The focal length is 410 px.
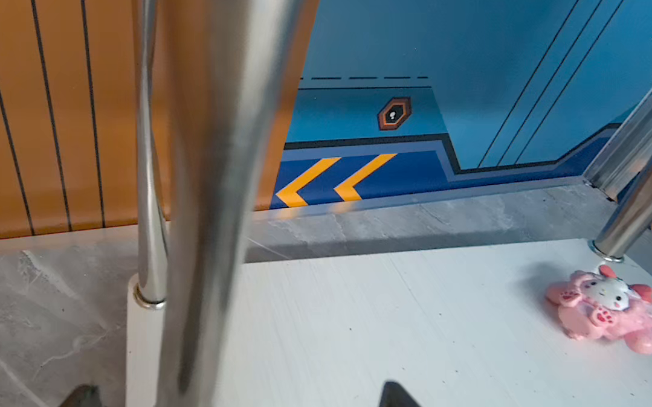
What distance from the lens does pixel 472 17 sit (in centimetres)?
46.4

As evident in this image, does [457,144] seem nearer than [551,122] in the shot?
Yes

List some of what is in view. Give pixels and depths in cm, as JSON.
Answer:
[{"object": "pink toy", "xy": [602, 309], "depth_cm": 37.8}]

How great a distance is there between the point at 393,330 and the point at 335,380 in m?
0.07

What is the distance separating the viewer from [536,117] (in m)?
0.64

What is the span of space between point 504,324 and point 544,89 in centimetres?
34.8

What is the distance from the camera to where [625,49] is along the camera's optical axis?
2.026ft

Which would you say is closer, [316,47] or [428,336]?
[428,336]

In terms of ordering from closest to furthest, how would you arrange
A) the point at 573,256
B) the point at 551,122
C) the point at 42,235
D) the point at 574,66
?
the point at 42,235
the point at 573,256
the point at 574,66
the point at 551,122

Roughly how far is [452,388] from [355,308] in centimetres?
8.2

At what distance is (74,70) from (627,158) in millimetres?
812

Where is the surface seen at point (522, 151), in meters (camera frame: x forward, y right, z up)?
(0.681, 0.280, 0.077)

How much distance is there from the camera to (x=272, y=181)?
0.49 meters

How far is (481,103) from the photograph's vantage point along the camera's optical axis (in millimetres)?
565

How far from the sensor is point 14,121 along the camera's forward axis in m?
0.30

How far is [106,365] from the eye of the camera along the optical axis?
31.0cm

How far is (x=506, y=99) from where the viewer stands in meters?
0.58

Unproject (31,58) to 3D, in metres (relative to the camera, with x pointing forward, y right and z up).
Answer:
(0.280, -0.237, 0.110)
